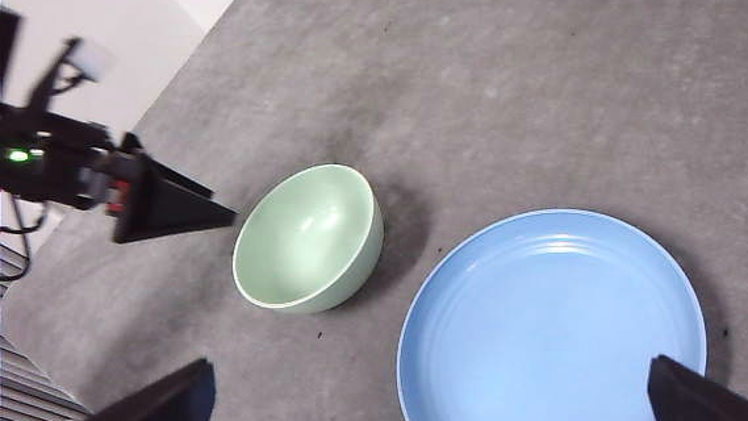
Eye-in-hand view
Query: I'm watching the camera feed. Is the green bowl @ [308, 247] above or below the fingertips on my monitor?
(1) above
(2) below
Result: 1
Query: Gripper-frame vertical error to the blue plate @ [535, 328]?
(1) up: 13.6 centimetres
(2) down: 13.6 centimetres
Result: 2
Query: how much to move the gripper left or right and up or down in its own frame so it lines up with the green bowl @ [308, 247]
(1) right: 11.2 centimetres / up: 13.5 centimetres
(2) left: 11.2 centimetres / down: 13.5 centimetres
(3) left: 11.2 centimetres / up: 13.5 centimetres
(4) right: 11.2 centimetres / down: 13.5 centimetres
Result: 2
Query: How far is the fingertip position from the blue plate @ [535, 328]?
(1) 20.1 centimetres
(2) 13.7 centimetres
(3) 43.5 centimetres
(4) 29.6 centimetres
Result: 4
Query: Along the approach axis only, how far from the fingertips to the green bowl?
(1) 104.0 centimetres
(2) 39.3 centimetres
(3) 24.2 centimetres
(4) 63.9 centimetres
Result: 2
